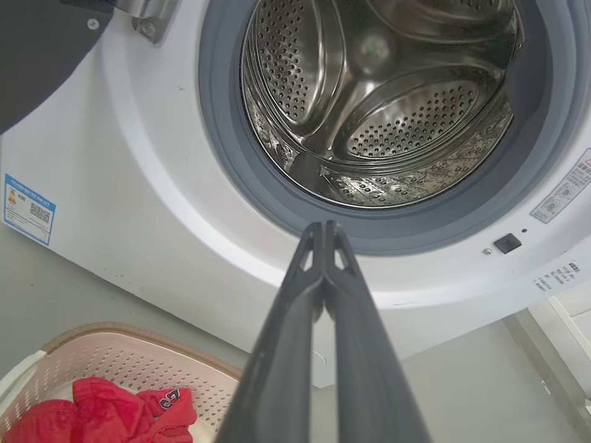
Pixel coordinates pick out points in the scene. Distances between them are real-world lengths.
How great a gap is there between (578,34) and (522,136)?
104 millimetres

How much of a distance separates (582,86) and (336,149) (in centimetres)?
51.9

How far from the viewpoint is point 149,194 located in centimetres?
36.6

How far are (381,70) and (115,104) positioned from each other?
47.9 centimetres

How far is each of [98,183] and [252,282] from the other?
22.0cm

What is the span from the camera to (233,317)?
1.629ft

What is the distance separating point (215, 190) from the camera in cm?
36.9

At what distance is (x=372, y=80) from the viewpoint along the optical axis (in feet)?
1.954

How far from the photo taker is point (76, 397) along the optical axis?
0.389 m

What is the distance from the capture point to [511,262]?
33.1 cm

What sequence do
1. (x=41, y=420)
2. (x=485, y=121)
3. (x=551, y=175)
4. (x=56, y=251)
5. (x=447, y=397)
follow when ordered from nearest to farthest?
(x=551, y=175), (x=41, y=420), (x=56, y=251), (x=485, y=121), (x=447, y=397)

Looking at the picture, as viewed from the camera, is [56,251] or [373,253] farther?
[56,251]

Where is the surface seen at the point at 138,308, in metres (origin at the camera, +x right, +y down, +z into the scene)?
(-0.258, 0.145, 0.535)

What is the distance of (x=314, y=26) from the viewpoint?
566 millimetres

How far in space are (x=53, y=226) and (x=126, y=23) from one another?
12.44 inches

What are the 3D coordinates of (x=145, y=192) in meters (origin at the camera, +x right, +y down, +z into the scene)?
(-0.170, -0.033, 0.365)

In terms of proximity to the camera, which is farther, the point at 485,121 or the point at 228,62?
the point at 485,121

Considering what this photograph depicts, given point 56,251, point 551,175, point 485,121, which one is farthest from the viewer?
point 485,121

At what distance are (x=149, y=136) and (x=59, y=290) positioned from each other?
12.49 inches

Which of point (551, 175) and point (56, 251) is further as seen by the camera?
point (56, 251)

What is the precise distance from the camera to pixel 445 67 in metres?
0.552

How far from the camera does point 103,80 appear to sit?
29.0 cm

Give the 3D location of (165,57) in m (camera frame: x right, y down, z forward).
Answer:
(-0.117, -0.149, 0.284)
